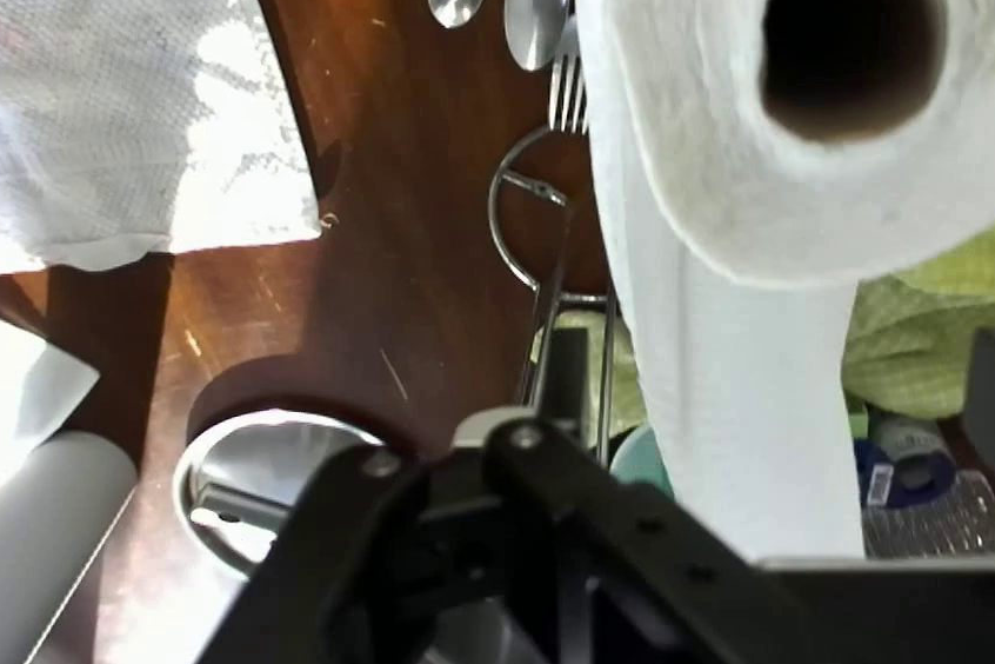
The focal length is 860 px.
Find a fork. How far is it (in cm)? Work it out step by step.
Pixel: (567, 115)
Edges: (568, 15), (568, 132)
Apparent span = 132 - 15 = 117 px
Actual span: about 6.5 cm
Distance from the camera = focal length * actual span / apparent span = 860 * 6.5 / 117 = 47.8 cm
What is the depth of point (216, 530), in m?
0.656
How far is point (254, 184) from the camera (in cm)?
50.8
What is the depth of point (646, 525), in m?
0.093
